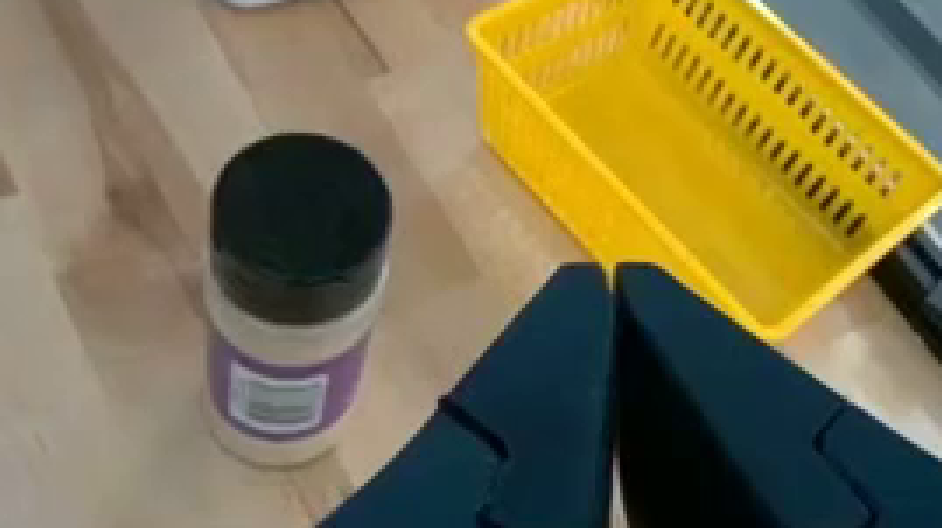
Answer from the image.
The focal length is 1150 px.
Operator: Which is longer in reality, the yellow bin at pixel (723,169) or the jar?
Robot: yellow bin
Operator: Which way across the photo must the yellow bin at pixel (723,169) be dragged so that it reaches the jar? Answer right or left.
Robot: left
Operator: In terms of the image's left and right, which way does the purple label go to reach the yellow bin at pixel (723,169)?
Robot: right
